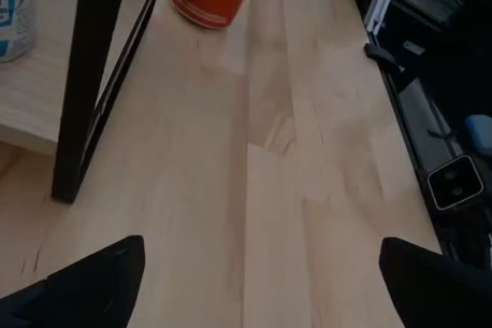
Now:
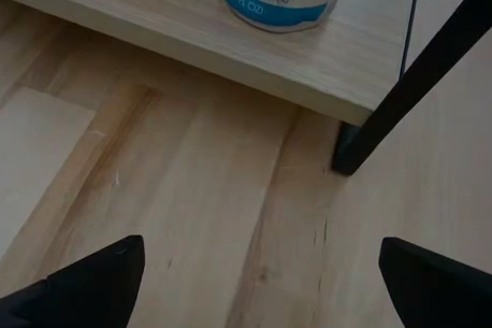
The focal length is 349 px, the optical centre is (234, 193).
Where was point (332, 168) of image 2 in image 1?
[52, 196]
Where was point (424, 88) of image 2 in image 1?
[82, 123]
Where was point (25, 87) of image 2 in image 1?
out of view
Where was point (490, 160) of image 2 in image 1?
[211, 181]
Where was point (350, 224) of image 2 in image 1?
[67, 249]
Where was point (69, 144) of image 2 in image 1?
out of view
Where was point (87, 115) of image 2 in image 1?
out of view
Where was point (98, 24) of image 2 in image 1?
out of view
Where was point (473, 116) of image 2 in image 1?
[201, 145]
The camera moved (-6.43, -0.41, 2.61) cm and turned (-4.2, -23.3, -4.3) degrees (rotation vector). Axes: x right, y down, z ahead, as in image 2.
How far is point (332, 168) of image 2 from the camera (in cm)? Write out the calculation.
Same point in image 1: (52, 196)
Lens distortion: small
Without the rotation = (52, 196) rotated by (4.2, 23.3, 4.3) degrees = (209, 164)
Shift in x = 209 - 332 = -123 px
Pixels from centre = 209 - 234 = -25 px
Depth = (focal length * move right - pixels from centre * move ahead) / shift = (349 * (-6.43) - (-25) * 2.61) / (-123) = (-2244.07 - (-65.25)) / (-123) = -2178.82 / (-123) = 17.7 cm
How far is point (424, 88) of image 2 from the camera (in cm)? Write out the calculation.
Same point in image 1: (82, 123)
Lens distortion: small
Without the rotation = (82, 123) rotated by (4.2, 23.3, 4.3) degrees = (237, 97)
Shift in x = 237 - 424 = -187 px
Pixels from centre = 237 - 234 = 3 px
Depth = (focal length * move right - pixels from centre * move ahead) / shift = (349 * (-6.43) - 3 * 2.61) / (-187) = (-2244.07 - 7.83) / (-187) = -2251.9 / (-187) = 12.0 cm
